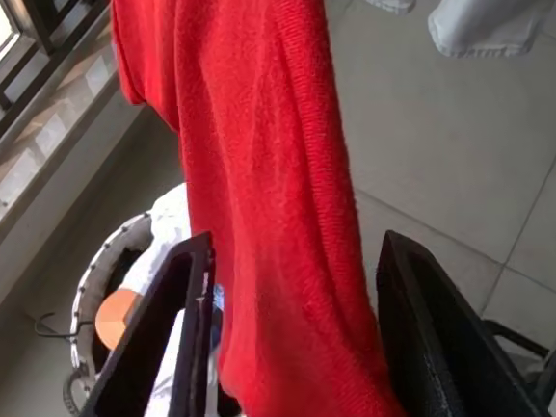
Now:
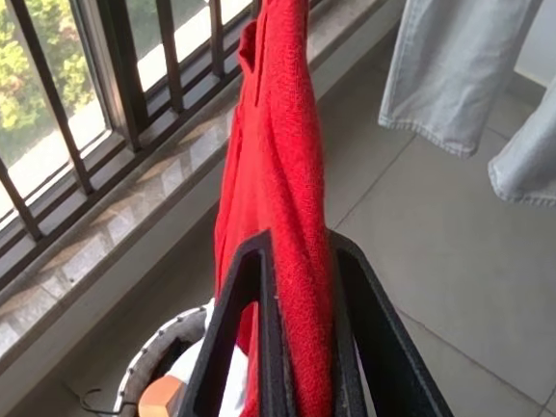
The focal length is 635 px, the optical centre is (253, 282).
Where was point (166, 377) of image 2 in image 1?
[119, 291]
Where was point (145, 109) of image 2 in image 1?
[52, 5]
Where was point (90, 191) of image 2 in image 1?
[7, 105]
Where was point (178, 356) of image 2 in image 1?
[130, 266]
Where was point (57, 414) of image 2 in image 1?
[19, 342]
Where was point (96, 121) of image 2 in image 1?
[1, 27]
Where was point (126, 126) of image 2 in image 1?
[34, 27]
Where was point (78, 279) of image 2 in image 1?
[12, 202]
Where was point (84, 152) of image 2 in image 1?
out of view
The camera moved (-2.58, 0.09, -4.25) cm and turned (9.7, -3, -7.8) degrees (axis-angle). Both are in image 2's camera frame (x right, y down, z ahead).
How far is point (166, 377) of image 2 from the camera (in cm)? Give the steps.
Match in image 1: (119, 291)
Lens distortion: small
Corrected for the turn = (119, 291) rotated by (-9.7, 3, 7.8) degrees = (144, 383)
Disparity in x = 144 - 166 = -22 px
Pixels from centre = 144 - 253 = -109 px
Depth = (focal length × move right - pixels from centre × move ahead) / disparity = (635 × (-2.58) - (-109) × (-4.25)) / (-22) = (-1638.3 - 463.25) / (-22) = -2101.55 / (-22) = 95.5 cm
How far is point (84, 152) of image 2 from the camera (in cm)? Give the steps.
Match in image 1: out of view, so can't triangulate
Depth by eye ≈ 116.4 cm
